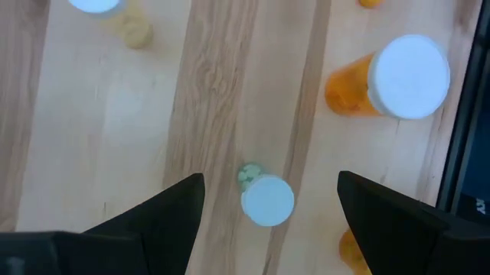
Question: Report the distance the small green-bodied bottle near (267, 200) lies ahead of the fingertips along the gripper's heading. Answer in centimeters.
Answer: 0.6

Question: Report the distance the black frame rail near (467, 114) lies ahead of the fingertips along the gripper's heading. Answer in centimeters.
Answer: 10.8

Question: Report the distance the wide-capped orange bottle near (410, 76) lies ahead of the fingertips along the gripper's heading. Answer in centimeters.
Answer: 3.2

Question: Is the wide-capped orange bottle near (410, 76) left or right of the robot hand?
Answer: right

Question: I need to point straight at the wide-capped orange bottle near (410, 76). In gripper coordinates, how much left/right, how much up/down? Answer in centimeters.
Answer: right 7.3, up 4.3

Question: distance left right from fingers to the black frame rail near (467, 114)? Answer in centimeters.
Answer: right 17.7

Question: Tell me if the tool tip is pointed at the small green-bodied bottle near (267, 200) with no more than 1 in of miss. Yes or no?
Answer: yes

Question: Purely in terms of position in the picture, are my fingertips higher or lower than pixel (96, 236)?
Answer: higher

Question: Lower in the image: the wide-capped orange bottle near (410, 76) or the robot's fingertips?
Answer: the robot's fingertips

